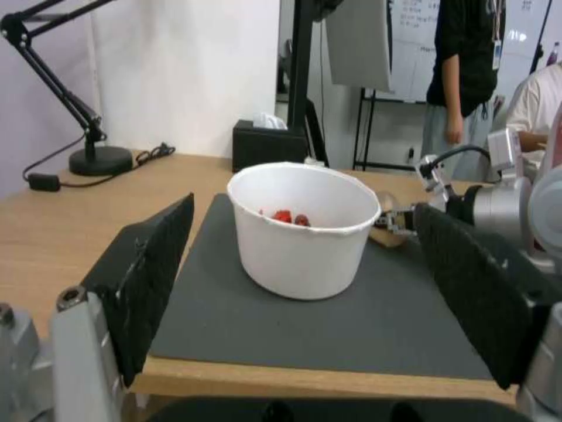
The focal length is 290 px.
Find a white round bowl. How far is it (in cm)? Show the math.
Pixel: (297, 261)
Edges: (232, 203), (362, 253)
Size in pixels = √((362 − 232)² + (253 − 203)²) = 139 px
Actual size ≈ 18.9 cm
Distance = focal length × actual size / size in pixels = 290 × 18.9 / 139 = 39.4 cm
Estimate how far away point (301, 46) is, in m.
0.954
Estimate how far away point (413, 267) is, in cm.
48.0
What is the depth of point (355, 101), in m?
2.882
